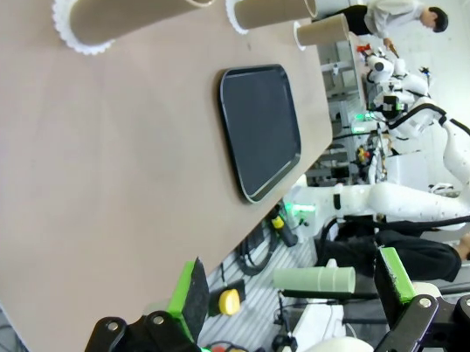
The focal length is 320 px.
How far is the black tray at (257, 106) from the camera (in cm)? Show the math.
Real size: about 26.1 cm
Edges: (249, 67), (273, 187)
Size in pixels = sqrt((273 - 249)^2 + (187 - 67)^2) = 122 px
Depth = focal length * real size / size in pixels = 320 * 26.1 / 122 = 68.5 cm
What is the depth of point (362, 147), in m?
2.531
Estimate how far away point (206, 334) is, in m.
0.639
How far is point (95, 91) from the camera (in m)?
0.319
